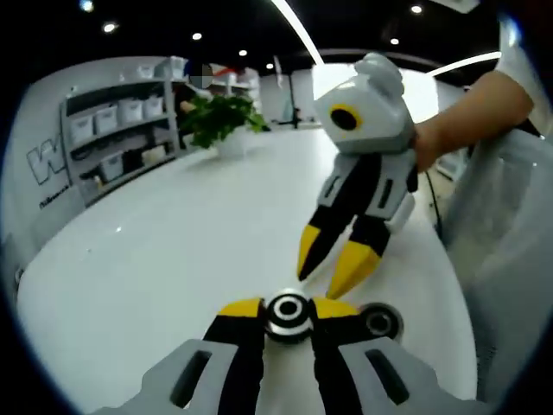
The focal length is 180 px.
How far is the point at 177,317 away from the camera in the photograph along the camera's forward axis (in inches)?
4.97

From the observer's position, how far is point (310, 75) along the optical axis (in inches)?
160.89

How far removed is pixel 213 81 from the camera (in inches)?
95.02

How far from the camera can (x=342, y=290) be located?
11.5 centimetres

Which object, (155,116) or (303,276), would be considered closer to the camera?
(303,276)

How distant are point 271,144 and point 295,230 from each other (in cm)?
79.6

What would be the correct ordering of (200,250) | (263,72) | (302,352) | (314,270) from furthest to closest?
1. (263,72)
2. (200,250)
3. (314,270)
4. (302,352)

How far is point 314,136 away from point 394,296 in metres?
1.171

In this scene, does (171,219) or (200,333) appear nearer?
(200,333)

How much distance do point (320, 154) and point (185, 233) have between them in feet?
1.686

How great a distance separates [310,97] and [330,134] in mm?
5317

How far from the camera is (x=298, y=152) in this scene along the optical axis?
0.674 metres

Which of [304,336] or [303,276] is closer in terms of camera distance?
[304,336]

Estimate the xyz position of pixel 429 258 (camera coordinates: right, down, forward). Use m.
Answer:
(0.167, 0.052, 0.154)

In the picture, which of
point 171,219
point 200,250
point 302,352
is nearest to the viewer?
point 302,352

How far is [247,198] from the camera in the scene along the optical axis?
337 mm

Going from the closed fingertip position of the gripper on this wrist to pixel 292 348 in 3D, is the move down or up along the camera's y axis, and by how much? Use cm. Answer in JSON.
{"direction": "down", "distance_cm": 3.8}

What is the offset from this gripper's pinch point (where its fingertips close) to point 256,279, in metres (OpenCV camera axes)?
(-0.029, 0.007, 0.052)

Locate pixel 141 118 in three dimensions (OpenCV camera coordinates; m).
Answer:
(-1.614, -1.076, 1.426)

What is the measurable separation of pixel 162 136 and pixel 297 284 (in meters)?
3.008

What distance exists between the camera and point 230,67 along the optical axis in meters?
3.172

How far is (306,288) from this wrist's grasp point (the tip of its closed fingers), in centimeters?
4.3

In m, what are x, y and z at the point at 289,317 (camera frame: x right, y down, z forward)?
(0.004, 0.071, 0.109)

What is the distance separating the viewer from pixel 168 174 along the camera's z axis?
0.673 m

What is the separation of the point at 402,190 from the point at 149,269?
27.9 cm

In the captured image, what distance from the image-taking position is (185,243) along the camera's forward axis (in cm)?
22.8

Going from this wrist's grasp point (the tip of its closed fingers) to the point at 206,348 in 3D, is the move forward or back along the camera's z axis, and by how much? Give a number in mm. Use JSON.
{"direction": "back", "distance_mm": 65}
